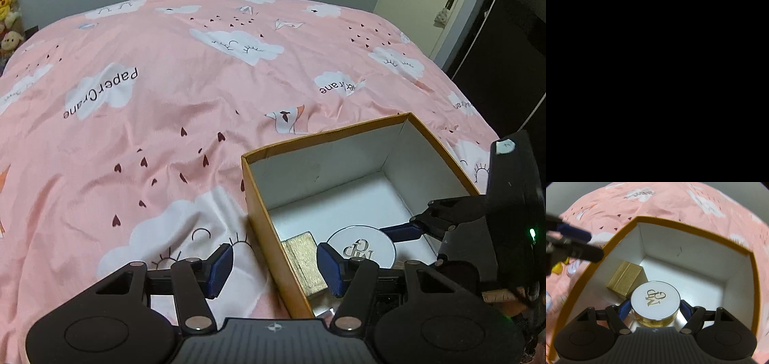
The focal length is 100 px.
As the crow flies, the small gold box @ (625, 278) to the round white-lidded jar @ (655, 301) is 6.9 cm.
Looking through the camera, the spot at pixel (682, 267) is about 23.3 cm away.
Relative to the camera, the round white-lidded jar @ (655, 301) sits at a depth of 13.1 cm.
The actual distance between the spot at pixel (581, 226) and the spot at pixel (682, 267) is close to 36.7 cm.
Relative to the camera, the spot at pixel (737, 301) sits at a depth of 12.7 cm.
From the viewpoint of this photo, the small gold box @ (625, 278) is 17.0 cm away.
